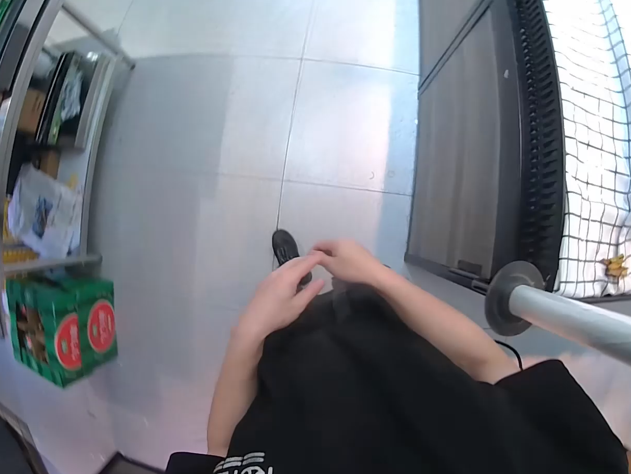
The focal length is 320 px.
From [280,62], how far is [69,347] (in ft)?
5.23

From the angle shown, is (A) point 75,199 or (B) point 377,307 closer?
(B) point 377,307

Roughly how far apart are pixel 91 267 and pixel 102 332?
0.32 m

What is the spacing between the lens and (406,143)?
52.96 inches

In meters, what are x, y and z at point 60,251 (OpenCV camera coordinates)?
(-1.211, 0.095, 1.154)

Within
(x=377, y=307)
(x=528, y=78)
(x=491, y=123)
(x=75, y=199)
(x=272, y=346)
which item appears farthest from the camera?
(x=75, y=199)

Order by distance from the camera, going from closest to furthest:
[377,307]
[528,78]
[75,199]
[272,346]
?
[272,346], [377,307], [528,78], [75,199]

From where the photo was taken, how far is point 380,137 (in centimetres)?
135.7

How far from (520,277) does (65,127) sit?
1.70 metres

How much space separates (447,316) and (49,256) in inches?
64.07

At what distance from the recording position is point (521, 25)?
49.8cm

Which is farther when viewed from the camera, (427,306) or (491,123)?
(491,123)

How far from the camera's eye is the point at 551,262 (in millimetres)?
437

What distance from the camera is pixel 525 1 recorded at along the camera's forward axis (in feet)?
1.49

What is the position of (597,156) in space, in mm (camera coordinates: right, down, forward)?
(549, -148, 425)

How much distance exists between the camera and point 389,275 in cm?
45.3

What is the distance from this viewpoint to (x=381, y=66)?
132.2cm

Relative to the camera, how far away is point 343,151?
135.5 centimetres

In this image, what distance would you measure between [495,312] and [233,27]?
5.458 ft

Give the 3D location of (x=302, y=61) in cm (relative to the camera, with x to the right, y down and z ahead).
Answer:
(-7.0, -81.3, 132.8)

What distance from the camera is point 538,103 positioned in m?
0.50

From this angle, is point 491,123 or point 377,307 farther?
point 491,123

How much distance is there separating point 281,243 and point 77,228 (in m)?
0.98
